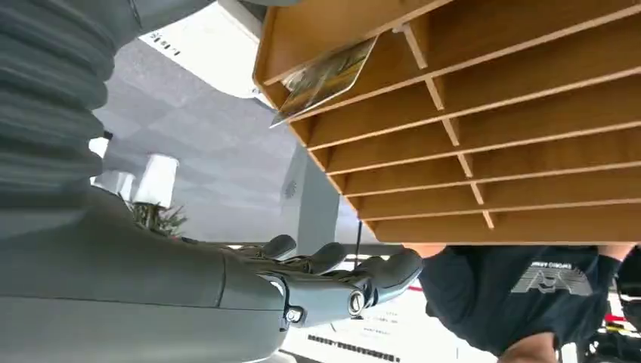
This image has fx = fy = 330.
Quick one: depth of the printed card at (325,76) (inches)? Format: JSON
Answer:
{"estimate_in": 6.5}
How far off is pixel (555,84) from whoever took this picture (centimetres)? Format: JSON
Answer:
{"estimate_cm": 13.9}
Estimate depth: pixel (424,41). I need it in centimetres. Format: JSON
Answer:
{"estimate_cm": 15.5}
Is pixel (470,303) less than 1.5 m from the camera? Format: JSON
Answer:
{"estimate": true}
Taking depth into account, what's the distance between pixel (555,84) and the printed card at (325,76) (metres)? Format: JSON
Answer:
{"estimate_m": 0.102}
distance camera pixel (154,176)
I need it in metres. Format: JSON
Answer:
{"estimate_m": 2.864}
